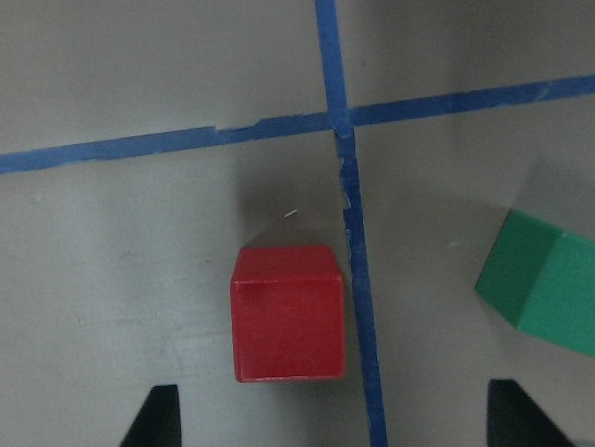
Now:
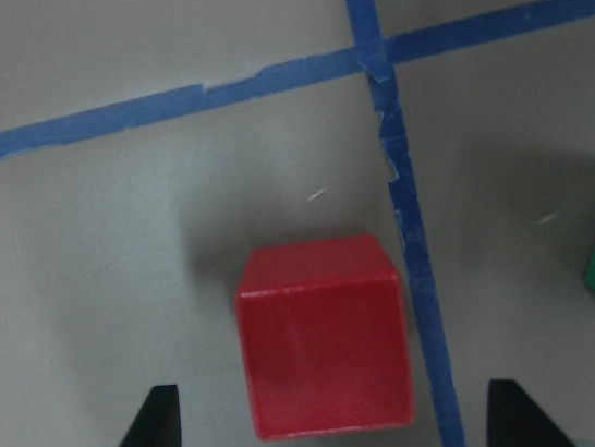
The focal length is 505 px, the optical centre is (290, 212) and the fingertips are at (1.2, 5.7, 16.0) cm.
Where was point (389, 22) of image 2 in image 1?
[353, 97]
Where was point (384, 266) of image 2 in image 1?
[333, 270]
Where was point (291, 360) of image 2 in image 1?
[263, 329]
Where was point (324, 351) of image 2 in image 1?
[286, 324]
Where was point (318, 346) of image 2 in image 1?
[283, 322]
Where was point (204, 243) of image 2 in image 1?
[205, 241]
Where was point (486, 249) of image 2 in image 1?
[408, 262]
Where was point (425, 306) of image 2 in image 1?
[362, 300]
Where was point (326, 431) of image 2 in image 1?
[284, 378]
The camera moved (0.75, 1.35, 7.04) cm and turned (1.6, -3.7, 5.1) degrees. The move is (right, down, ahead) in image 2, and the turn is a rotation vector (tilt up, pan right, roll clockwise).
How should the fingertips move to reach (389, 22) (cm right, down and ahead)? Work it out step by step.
In image 1: (353, 97)
Lens distortion: small
Corrected for the turn = (353, 97) rotated by (-1.6, 3.7, -5.1) degrees = (376, 104)
Parallax in y = 104 − 22 = 82 px
Pixels from centre = 104 − 212 = -108 px
Depth = (focal length × move down − pixels from centre × move ahead) ÷ parallax = (505 × 1.35 − (-108) × 7.04) ÷ 82 = (681.75 − (-760.32)) ÷ 82 = 1442.07 ÷ 82 = 17.6 cm
Right of the camera = (x − centre x) × depth ÷ focal length = (389 − 290) × 17.6 ÷ 505 = 3.5 cm
Down from the camera = (y − centre y) × depth ÷ focal length = (22 − 212) × 17.6 ÷ 505 = -6.6 cm
Offset = (right, down, depth) − fingertips = (3.5, -6.6, 17.6) − (1.2, 5.7, 16.0) = (2.3, -12.3, 1.6) cm
Between the fingers? no
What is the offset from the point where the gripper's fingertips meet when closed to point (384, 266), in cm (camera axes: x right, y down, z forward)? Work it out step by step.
In image 1: (333, 270)
Lens distortion: small
Corrected for the turn = (333, 270) rotated by (-1.6, 3.7, -5.1) degrees = (372, 279)
Parallax in y = 279 − 266 = 13 px
Pixels from centre = 279 − 212 = 67 px
Depth = (focal length × move down − pixels from centre × move ahead) ÷ parallax = (505 × 1.35 − 67 × 7.04) ÷ 13 = (681.75 − 471.68) ÷ 13 = 210.07 ÷ 13 = 16.2 cm
Right of the camera = (x − centre x) × depth ÷ focal length = (384 − 290) × 16.2 ÷ 505 = 3.0 cm
Down from the camera = (y − centre y) × depth ÷ focal length = (266 − 212) × 16.2 ÷ 505 = 1.7 cm
Offset = (right, down, depth) − fingertips = (3.0, 1.7, 16.2) − (1.2, 5.7, 16.0) = (1.8, -4.0, 0.2) cm
Between the fingers? no
